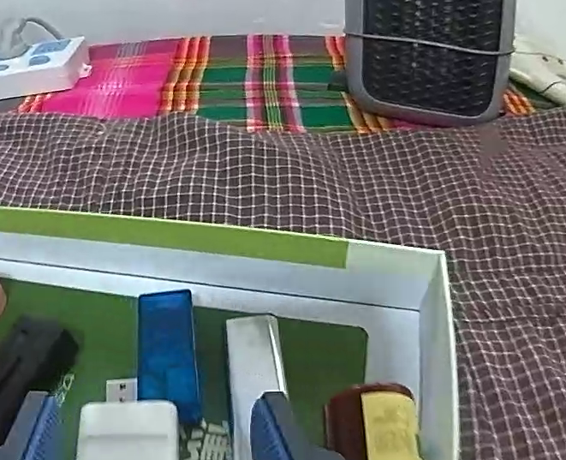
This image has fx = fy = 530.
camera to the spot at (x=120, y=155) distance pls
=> 29 cm
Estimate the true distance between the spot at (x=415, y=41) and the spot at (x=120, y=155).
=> 20 cm
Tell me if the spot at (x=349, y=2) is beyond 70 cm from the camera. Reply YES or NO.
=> NO
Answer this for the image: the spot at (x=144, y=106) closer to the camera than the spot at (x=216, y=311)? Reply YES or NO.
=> NO
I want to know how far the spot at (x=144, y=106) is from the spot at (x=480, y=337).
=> 29 cm
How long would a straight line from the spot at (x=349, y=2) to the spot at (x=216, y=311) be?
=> 24 cm
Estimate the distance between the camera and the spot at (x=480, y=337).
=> 22 cm
